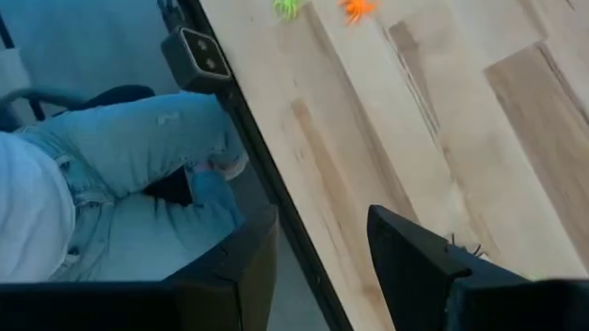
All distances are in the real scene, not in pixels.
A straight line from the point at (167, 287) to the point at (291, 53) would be 26.3 centimetres long.
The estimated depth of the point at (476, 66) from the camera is 22.2 centimetres.
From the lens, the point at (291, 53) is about 27.2 centimetres away.
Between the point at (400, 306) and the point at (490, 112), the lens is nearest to the point at (400, 306).
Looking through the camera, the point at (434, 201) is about 24.3 centimetres away.
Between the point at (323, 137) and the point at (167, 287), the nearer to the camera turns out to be the point at (167, 287).
